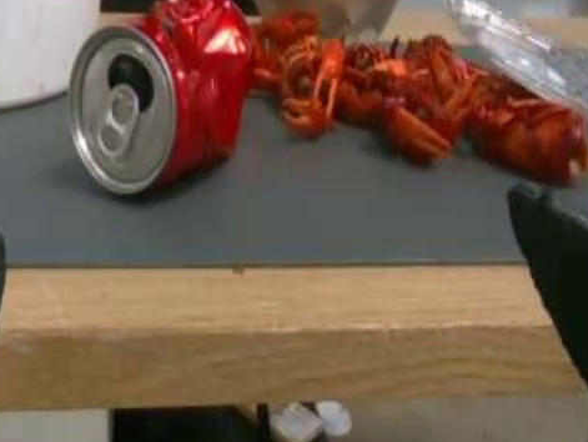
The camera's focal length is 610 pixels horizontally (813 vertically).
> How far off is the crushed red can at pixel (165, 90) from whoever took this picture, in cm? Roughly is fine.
24 centimeters from the camera.
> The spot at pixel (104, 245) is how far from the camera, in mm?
Its depth is about 219 millimeters.
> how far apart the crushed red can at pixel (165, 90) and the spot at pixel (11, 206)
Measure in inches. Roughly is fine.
Around 3 inches.
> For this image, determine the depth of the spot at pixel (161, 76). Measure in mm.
It's roughly 238 millimeters from the lens.
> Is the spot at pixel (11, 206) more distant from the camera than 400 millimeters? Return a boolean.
false
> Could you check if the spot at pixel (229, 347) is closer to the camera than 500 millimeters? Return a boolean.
true
